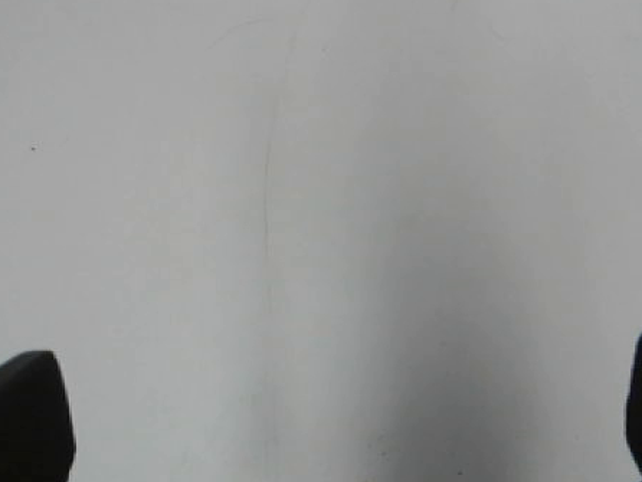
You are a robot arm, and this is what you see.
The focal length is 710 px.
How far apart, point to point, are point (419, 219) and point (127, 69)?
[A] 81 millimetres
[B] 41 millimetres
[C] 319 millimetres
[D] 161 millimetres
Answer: D
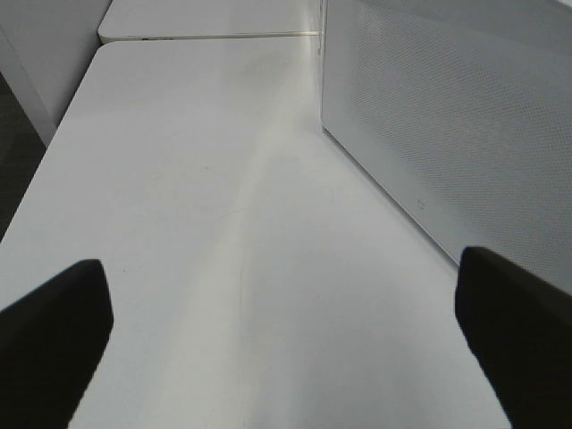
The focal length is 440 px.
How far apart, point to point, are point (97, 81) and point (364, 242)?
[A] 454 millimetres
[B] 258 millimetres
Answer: A
